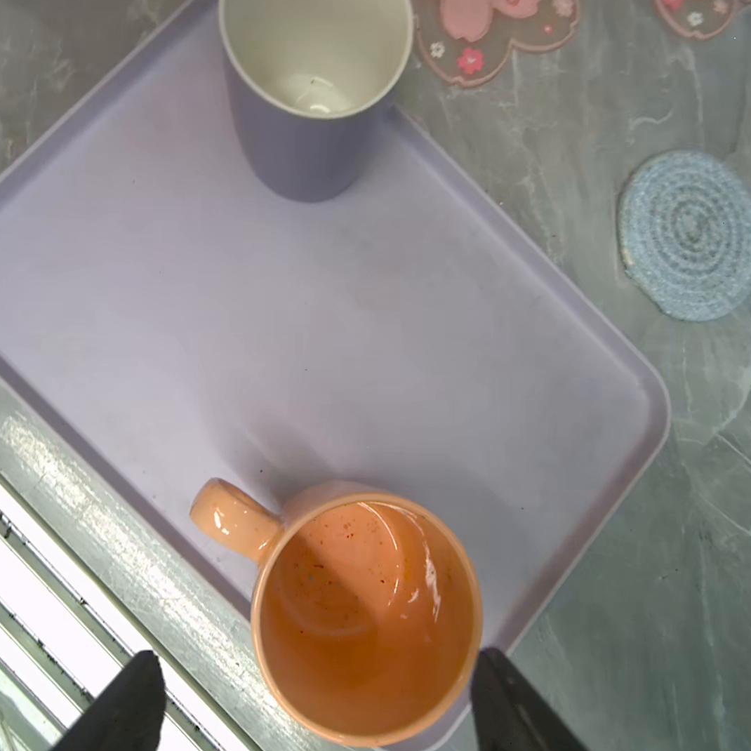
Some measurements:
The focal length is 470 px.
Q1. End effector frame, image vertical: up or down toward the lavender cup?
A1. Needs to go up.

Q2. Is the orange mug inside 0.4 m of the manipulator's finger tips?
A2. Yep

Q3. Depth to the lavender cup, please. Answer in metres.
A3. It's about 0.208 m away.

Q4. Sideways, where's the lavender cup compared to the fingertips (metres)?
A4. From here, 0.004 m left.

